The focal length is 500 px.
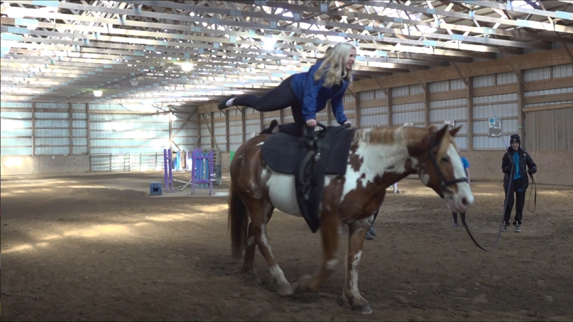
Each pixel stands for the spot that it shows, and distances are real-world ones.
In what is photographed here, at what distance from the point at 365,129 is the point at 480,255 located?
293 centimetres

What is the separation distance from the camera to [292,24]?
55.1 feet

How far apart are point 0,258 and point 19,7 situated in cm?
1042

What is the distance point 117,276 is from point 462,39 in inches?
533

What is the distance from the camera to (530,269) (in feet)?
17.5

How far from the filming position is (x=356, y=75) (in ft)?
82.0

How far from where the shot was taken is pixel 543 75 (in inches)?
699

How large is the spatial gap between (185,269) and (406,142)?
112 inches

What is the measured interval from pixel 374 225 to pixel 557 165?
11.9m

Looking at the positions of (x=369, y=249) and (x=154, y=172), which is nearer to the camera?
(x=369, y=249)

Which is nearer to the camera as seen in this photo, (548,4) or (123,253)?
(123,253)

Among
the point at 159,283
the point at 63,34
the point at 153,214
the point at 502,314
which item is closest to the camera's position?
the point at 502,314

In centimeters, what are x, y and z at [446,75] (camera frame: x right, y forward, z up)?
(678, 2117, 361)

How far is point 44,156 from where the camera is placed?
33812 millimetres

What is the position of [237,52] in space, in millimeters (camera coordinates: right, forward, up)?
(-1779, 18266, 3956)

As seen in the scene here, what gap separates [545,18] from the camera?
1611 centimetres

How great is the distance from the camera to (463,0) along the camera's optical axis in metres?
11.7

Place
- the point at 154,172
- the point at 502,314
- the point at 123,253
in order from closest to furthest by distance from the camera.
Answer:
the point at 502,314
the point at 123,253
the point at 154,172

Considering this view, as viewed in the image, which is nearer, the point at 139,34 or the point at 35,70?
the point at 139,34

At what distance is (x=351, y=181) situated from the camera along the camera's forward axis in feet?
12.6

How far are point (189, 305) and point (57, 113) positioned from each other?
34.7m

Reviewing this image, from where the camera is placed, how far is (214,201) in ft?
45.5

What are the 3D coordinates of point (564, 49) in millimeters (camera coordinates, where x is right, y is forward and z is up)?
(9131, 16453, 3681)
